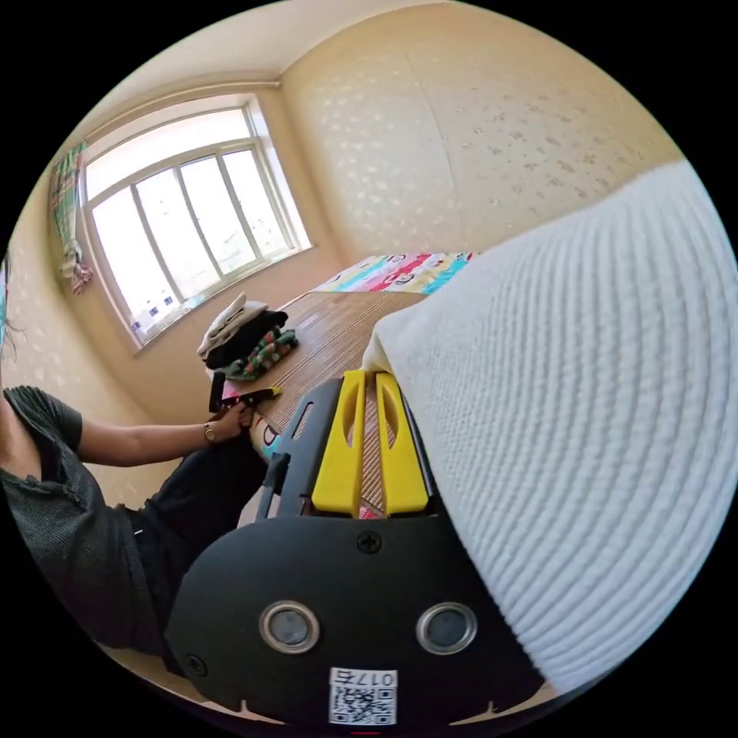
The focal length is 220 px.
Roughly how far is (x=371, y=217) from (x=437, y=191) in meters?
0.675

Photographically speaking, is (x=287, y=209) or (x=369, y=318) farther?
(x=287, y=209)

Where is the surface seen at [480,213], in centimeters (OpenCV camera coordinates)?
(73.5, -109.0, 107.9)

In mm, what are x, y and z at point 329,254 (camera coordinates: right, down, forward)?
(-429, -1286, 2040)

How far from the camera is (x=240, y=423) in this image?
558 mm

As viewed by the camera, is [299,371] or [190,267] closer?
[299,371]

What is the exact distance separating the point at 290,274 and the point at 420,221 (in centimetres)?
121.3

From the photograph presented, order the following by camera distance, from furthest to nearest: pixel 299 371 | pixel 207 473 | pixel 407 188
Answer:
pixel 407 188, pixel 299 371, pixel 207 473

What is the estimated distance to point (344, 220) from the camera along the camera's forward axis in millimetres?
1803

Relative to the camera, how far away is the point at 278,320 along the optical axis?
0.859 m

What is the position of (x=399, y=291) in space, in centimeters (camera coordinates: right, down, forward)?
(14.3, -42.2, 101.1)

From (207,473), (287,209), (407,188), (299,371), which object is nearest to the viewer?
(207,473)

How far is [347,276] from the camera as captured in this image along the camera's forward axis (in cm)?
155.5

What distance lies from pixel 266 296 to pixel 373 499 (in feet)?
6.103

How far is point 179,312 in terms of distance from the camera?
1286 mm

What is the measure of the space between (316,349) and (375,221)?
156.8 cm

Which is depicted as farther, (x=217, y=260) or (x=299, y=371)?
(x=217, y=260)

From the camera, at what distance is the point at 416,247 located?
5.193 feet

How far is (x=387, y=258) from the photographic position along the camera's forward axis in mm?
1701

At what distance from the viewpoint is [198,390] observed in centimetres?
146.8

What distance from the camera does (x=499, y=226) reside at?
1060 millimetres

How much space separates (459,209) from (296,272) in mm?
1484

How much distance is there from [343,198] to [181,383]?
216.9cm
